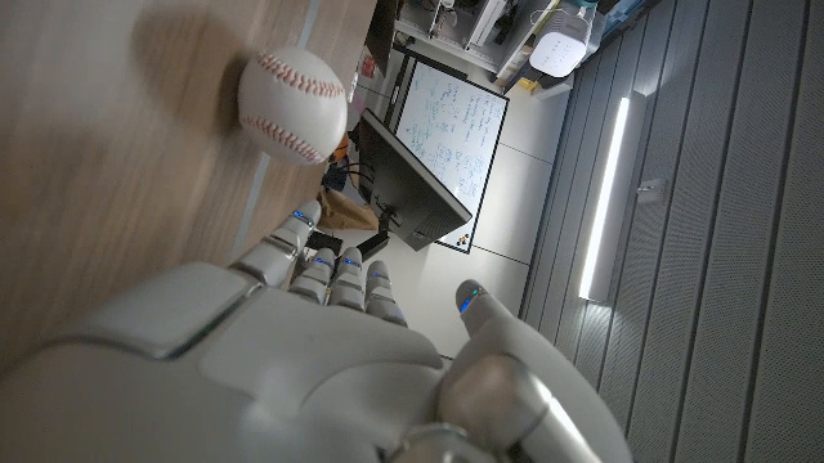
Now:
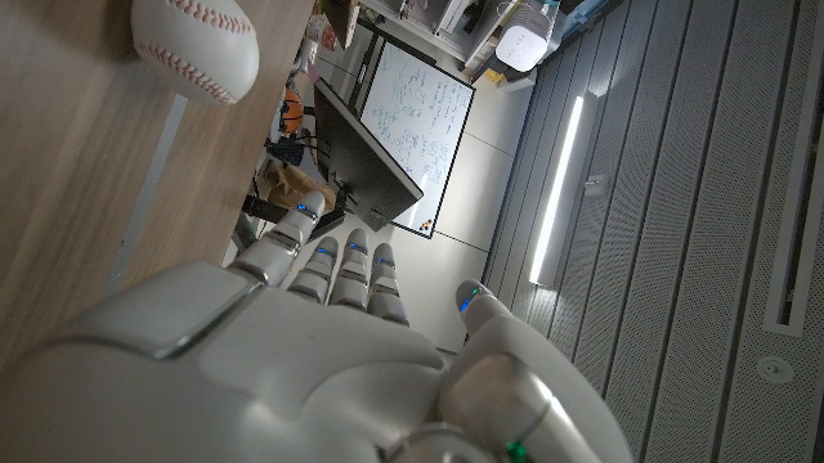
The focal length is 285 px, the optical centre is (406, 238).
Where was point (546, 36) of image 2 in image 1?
[584, 39]
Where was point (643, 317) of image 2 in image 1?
[721, 336]
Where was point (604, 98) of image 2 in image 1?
[654, 97]
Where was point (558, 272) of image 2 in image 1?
[611, 285]
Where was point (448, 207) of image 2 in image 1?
[485, 220]
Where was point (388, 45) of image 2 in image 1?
[419, 65]
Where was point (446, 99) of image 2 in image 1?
[479, 112]
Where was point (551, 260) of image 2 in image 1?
[603, 273]
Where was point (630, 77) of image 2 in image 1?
[683, 72]
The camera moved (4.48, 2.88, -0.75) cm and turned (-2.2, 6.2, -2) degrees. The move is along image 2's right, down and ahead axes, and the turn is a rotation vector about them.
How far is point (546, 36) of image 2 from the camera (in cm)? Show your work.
Match in image 1: (584, 39)
Lens distortion: small, but non-square pixels can throw off triangulation
Depth ≈ 183.5 cm
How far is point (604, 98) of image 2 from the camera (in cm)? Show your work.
Match in image 1: (654, 97)
Lens distortion: small, but non-square pixels can throw off triangulation
Depth ≈ 187.0 cm
